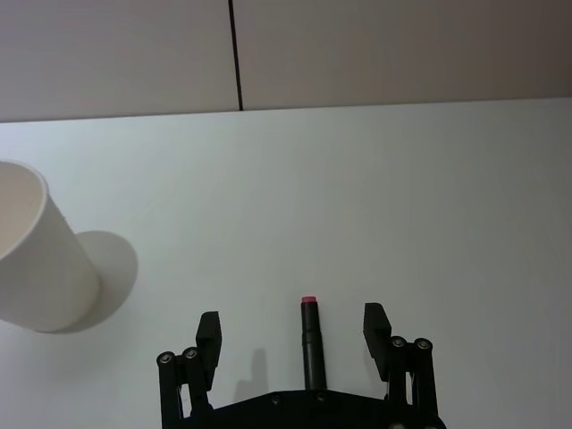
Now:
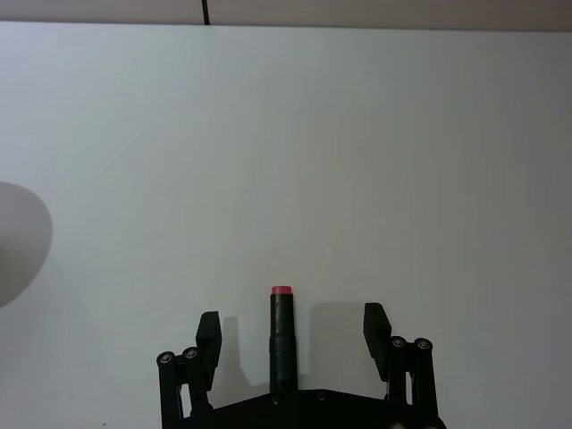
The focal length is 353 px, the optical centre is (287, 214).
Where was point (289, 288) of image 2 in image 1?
[314, 298]
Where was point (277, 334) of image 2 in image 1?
[309, 330]
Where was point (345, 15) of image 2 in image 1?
[350, 94]
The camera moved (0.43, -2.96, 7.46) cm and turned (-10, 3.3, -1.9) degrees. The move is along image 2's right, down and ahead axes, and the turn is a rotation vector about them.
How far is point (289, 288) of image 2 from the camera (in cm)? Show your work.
Match in image 1: (314, 298)
Lens distortion: small
With the camera's turn undone = (314, 298) rotated by (10, -3.3, 1.9) degrees = (291, 235)
Parallax in y = 235 − 288 = -53 px
Pixels from centre = 235 − 214 = 21 px
Depth = (focal length × move down − pixels from centre × move ahead) ÷ parallax = (353 × (-2.96) − 21 × 7.46) ÷ (-53) = (-1044.88 − 156.66) ÷ (-53) = -1201.54 ÷ (-53) = 22.7 cm
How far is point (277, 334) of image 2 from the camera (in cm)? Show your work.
Match in image 1: (309, 330)
Lens distortion: small
With the camera's turn undone = (309, 330) rotated by (10, -3.3, 1.9) degrees = (285, 265)
Parallax in y = 265 − 334 = -69 px
Pixels from centre = 265 − 214 = 51 px
Depth = (focal length × move down − pixels from centre × move ahead) ÷ parallax = (353 × (-2.96) − 51 × 7.46) ÷ (-69) = (-1044.88 − 380.46) ÷ (-69) = -1425.34 ÷ (-69) = 20.7 cm
